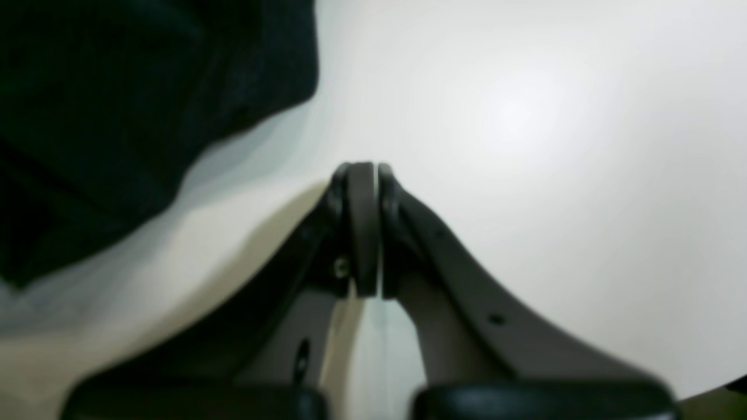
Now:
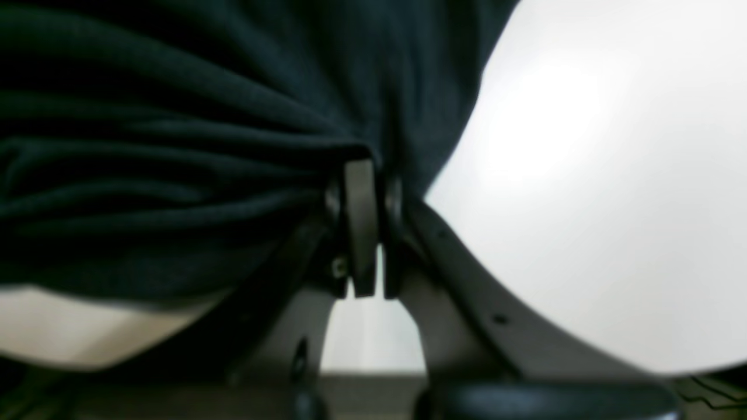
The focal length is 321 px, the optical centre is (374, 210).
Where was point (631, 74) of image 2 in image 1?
[609, 80]
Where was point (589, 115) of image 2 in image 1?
[566, 131]
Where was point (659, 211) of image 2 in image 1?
[655, 229]
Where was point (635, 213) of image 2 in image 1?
[628, 234]
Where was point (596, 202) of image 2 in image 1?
[583, 227]
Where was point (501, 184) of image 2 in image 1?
[473, 219]
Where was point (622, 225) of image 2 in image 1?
[614, 249]
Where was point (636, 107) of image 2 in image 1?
[618, 116]
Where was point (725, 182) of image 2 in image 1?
[727, 188]
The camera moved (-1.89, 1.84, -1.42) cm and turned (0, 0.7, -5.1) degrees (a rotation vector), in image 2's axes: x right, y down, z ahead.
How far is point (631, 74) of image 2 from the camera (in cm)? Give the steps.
In image 1: (609, 80)
Lens distortion: small
Corrected for the turn = (609, 80) rotated by (0, -0.7, 5.1) degrees = (614, 102)
Shift in y = 102 - 74 = 28 px
Pixels from centre = 102 - 210 = -108 px
Depth = (focal length * move down - pixels from centre * move ahead) / shift = (321 * 1.84 - (-108) * (-1.42)) / 28 = (590.64 - 153.36) / 28 = 437.28 / 28 = 15.6 cm
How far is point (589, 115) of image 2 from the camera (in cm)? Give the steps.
In image 1: (566, 131)
Lens distortion: small
Corrected for the turn = (566, 131) rotated by (0, -0.7, 5.1) degrees = (567, 149)
Shift in y = 149 - 115 = 34 px
Pixels from centre = 149 - 210 = -61 px
Depth = (focal length * move down - pixels from centre * move ahead) / shift = (321 * 1.84 - (-61) * (-1.42)) / 34 = (590.64 - 86.62) / 34 = 504.02 / 34 = 14.8 cm
